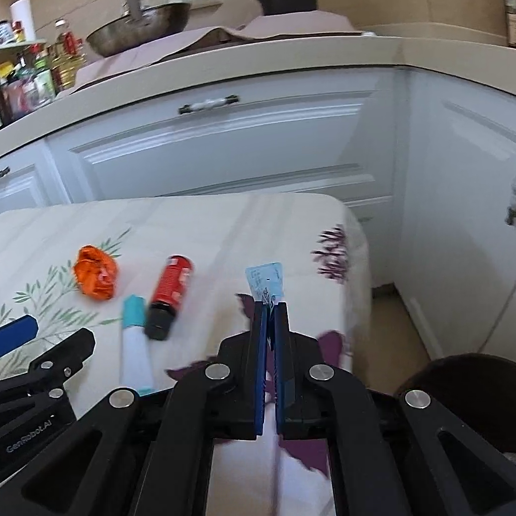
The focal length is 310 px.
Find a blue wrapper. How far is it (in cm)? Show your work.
Position in the image: (266, 281)
Edge pixels: (249, 287), (282, 283)
Size in the image = sqrt((282 - 249)^2 + (287 - 283)^2) = 33 px
Actual size ≈ 1.6 cm
Distance = focal length * actual size / size in the image = 310 * 1.6 / 33 = 15.0 cm
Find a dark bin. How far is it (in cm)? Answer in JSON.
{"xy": [484, 413], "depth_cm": 30.7}
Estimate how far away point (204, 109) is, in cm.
53.3
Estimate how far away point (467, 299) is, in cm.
48.9
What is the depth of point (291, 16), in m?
0.612
